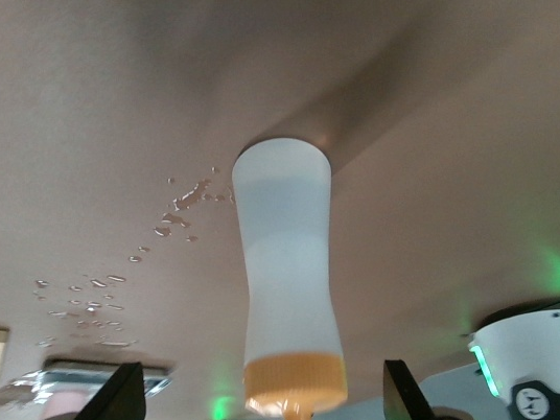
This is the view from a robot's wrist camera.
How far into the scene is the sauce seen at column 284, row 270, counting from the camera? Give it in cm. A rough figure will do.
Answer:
23 cm
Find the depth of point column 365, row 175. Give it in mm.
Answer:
305 mm
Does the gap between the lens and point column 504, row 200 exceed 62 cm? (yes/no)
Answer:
no
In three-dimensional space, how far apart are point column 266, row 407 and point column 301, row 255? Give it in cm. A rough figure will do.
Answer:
8 cm
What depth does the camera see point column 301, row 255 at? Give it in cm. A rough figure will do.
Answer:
23 cm
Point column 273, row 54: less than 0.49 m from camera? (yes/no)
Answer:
yes
